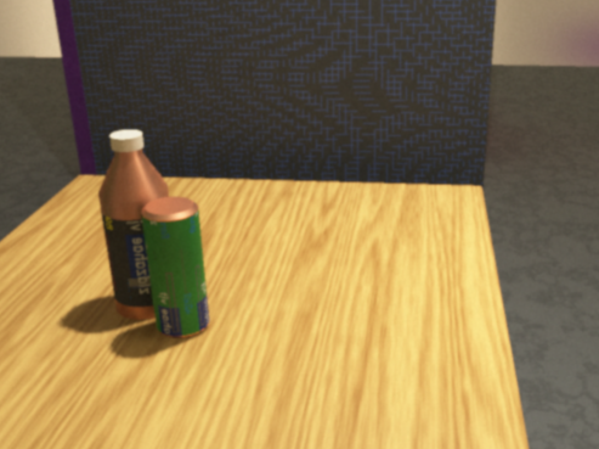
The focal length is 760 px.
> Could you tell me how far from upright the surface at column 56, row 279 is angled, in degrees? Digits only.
90
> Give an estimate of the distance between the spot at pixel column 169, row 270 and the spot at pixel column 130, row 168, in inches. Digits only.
4.3
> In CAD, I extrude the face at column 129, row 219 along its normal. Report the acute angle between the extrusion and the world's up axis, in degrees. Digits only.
90
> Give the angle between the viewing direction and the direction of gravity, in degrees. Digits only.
66
